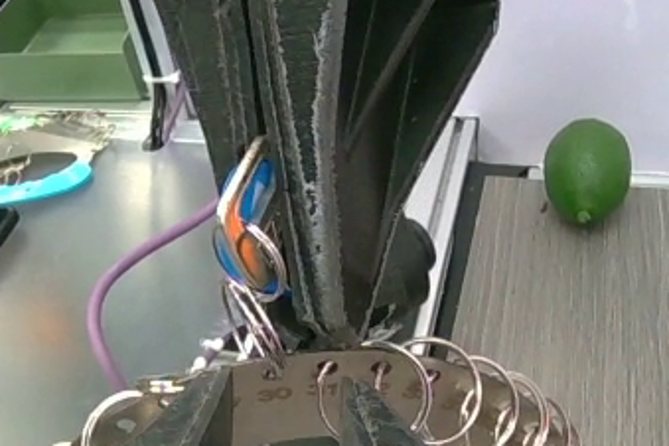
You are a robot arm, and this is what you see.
<question>Compared with the spot now at the image centre, does the green lime slip out of the picture later or earlier when the camera turns left?</question>
<answer>earlier</answer>
<question>If this photo were printed on thin paper and viewed from the printed side, on which side would the green lime be: left or right?</question>
<answer>right</answer>
